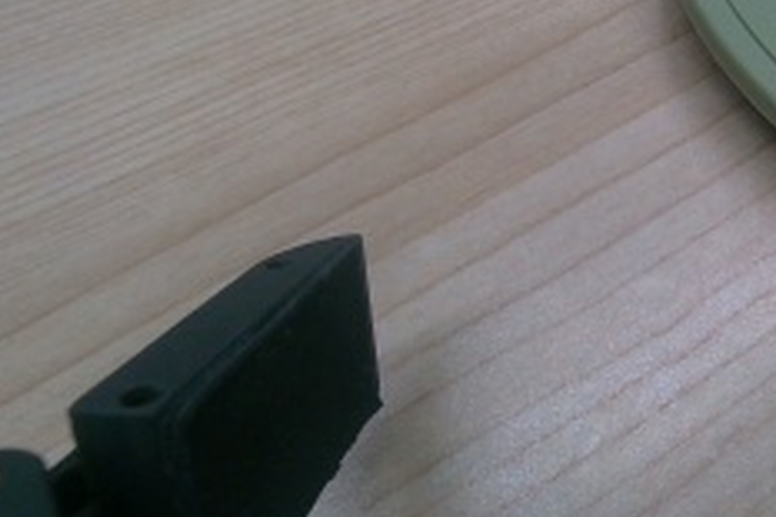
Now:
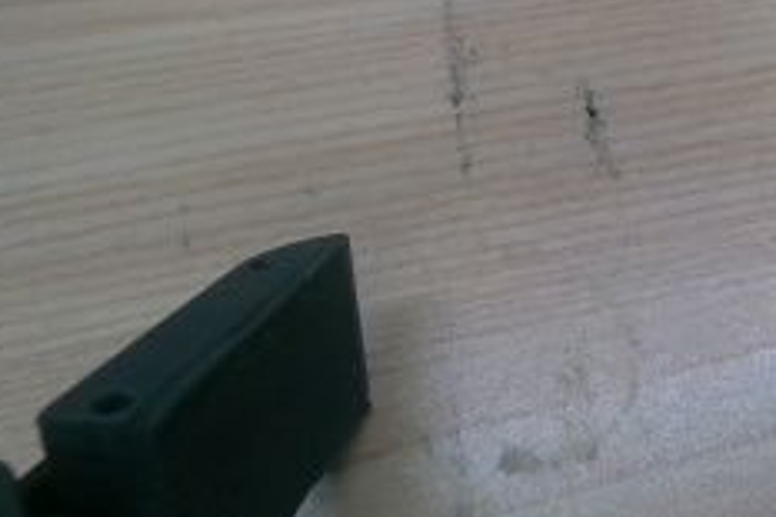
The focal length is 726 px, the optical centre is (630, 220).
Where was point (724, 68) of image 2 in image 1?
out of view
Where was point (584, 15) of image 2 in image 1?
out of view
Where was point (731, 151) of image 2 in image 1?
out of view
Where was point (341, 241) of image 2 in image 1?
on the gripper
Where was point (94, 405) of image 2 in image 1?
on the gripper
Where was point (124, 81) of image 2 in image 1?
out of view
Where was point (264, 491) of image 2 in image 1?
on the gripper
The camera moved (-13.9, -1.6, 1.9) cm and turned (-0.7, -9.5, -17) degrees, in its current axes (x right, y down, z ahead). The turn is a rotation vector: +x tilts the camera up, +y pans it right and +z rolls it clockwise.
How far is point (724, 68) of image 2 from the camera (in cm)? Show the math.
In image 1: out of view, so can't triangulate
Estimated depth ≈ 12.2 cm
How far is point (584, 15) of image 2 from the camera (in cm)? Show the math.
In image 1: out of view, so can't triangulate
Estimated depth ≈ 12.7 cm
